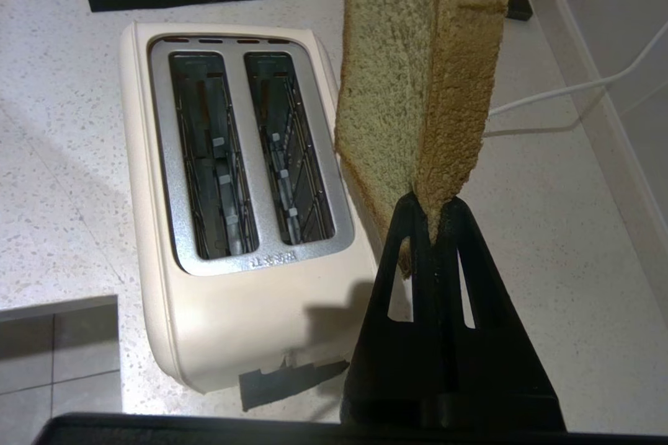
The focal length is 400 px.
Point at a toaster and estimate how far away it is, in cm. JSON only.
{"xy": [258, 251], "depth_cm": 21.5}
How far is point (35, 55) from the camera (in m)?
0.375
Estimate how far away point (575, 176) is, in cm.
56.8
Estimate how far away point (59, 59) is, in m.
0.381
